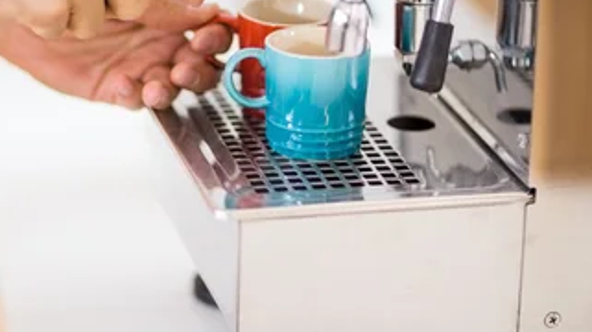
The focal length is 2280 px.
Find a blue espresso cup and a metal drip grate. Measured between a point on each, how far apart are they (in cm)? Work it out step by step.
Blue espresso cup: at (307, 94), depth ≈ 114.1 cm
Metal drip grate: at (297, 172), depth ≈ 113.8 cm
Offset across the image ≈ 3.9 cm
Depth offset = 114.1 − 113.8 = 0.3 cm
Straight-line distance = √(offset across the image² + depth offset²) = √(3.9² + 0.3²) = 3.9 cm
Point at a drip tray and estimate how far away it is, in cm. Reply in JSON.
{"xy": [364, 179], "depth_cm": 112.6}
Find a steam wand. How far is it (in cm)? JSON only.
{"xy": [434, 35], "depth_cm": 106.5}
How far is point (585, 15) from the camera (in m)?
1.085
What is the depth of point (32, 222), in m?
1.353
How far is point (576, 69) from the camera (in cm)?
109.2
